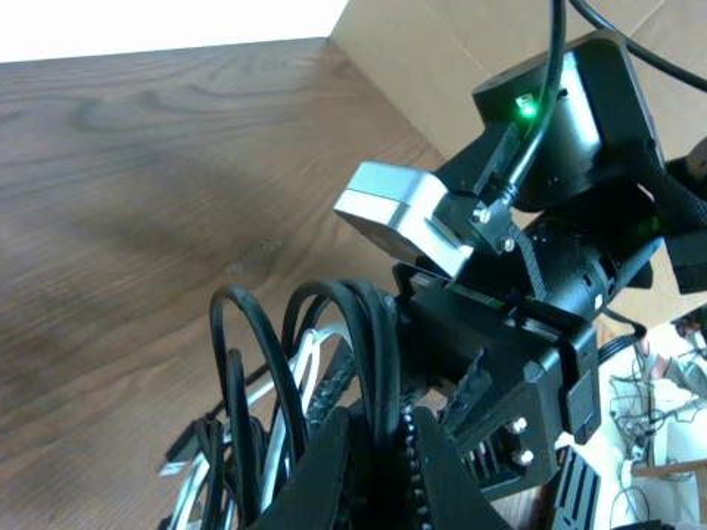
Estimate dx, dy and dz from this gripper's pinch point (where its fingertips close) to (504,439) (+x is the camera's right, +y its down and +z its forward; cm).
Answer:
(5.2, 3.2, 8.1)

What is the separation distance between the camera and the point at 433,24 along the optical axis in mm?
800

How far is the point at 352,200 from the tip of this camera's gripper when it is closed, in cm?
9.3

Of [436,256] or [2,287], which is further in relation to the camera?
[2,287]

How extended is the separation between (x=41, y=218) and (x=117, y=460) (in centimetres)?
21.7

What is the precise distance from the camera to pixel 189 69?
645mm

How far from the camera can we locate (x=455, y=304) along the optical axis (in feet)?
0.64

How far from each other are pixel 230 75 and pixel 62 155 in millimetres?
287

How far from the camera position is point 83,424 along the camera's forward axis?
35.6cm

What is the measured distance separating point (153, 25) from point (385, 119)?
0.40 m

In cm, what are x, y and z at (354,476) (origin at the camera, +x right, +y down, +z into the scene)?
(0.0, 3.7, 8.4)

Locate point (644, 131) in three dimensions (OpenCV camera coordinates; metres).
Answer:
(0.121, -0.056, 0.192)

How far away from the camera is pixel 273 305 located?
50.2cm

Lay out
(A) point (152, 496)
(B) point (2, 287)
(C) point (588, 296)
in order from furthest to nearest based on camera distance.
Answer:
1. (B) point (2, 287)
2. (A) point (152, 496)
3. (C) point (588, 296)

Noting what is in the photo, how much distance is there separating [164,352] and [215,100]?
0.37m

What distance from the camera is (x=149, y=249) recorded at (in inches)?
18.25

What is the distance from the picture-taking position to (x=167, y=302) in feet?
1.45

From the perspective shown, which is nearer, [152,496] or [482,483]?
[482,483]

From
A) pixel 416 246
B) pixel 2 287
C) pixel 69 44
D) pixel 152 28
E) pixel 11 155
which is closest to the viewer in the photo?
pixel 416 246

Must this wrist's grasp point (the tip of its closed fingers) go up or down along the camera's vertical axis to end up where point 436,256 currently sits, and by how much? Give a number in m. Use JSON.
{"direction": "up", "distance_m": 0.037}

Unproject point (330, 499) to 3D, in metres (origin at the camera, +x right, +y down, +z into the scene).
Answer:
(-0.003, 0.030, 0.062)

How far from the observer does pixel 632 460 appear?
89.00 inches

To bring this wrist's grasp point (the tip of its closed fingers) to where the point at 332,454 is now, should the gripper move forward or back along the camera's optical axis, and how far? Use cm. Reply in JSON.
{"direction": "back", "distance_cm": 2.2}

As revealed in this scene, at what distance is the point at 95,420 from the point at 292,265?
25.0 centimetres

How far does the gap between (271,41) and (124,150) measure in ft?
1.29

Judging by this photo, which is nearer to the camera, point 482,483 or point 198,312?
point 482,483

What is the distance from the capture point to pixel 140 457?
1.190ft
